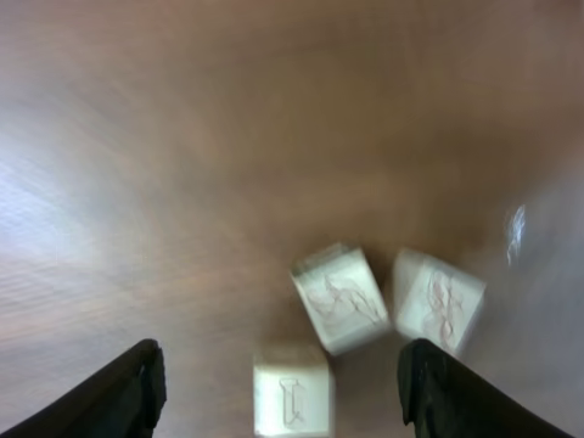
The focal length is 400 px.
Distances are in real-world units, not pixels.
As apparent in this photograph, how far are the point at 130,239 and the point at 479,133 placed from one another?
0.179 metres

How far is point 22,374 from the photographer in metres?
0.181

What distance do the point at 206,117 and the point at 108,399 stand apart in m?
0.143

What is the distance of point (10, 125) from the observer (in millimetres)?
178

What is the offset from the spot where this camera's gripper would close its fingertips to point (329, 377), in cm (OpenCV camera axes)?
(1.7, 3.2, 6.8)

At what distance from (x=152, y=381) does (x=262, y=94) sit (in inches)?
5.51

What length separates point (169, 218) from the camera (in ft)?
0.608

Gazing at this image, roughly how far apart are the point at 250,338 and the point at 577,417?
0.586ft

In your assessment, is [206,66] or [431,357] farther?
[206,66]

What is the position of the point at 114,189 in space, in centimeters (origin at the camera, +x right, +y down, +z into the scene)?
(-8.2, -1.4, 18.3)

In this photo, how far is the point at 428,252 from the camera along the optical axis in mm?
198

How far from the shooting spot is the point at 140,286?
0.606ft

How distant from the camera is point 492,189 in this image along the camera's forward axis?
20.0cm

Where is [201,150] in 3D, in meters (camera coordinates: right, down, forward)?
(-0.043, -0.032, 0.186)

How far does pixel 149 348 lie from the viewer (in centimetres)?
8.6

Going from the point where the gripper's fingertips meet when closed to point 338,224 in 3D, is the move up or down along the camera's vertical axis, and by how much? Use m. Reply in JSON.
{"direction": "up", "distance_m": 0.031}

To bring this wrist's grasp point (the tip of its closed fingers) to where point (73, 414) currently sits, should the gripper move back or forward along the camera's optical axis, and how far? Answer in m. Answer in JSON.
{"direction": "back", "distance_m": 0.036}

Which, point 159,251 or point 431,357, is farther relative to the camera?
point 159,251

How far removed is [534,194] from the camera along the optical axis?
20.2cm

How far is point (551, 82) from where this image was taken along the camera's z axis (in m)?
0.202

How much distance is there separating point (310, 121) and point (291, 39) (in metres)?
0.040

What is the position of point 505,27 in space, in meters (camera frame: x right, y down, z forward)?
(0.108, -0.097, 0.199)

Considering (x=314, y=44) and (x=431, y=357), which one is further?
(x=314, y=44)

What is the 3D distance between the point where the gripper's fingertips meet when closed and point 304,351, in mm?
100

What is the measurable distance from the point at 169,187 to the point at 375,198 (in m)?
0.099
